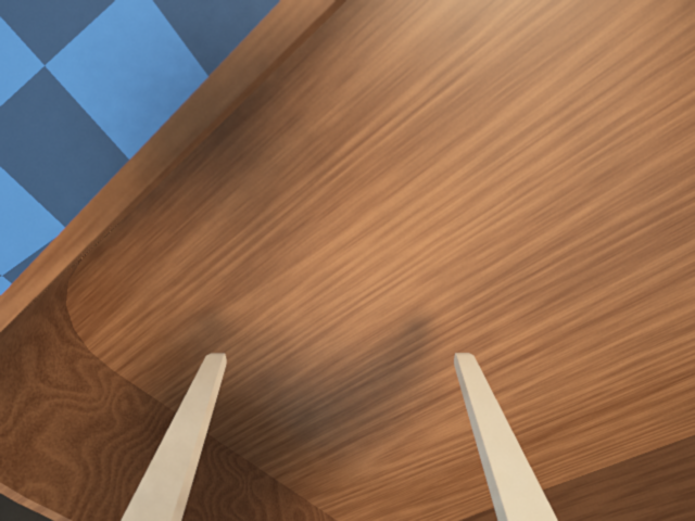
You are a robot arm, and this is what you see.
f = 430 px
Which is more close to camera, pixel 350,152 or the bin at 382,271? pixel 350,152
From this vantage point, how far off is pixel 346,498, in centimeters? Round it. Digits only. 24
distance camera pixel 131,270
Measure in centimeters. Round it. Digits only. 16
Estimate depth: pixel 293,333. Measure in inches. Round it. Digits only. 7
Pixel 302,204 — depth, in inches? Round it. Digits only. 6
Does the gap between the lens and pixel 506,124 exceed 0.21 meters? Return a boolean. false
